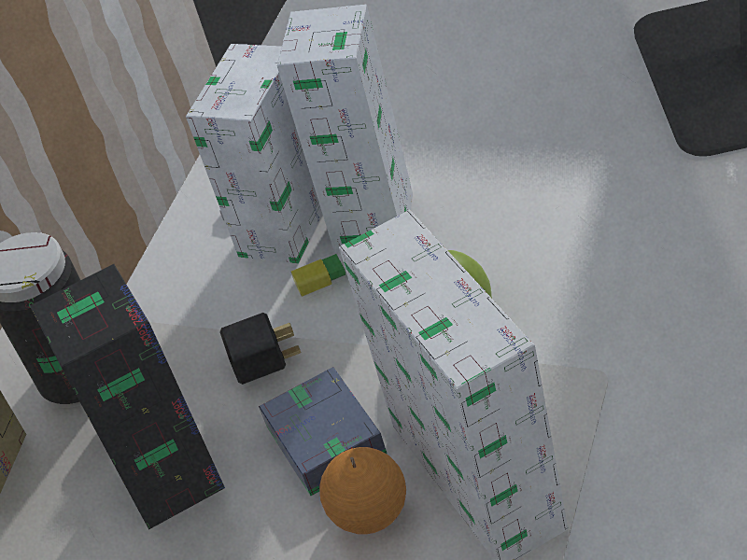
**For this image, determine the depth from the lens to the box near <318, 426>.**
~44.6 inches

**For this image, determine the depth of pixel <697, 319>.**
~46.1 inches

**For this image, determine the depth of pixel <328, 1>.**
~62.9 inches

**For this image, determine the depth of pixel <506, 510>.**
~39.4 inches

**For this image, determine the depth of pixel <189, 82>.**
~84.5 inches

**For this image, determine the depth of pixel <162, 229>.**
~54.5 inches

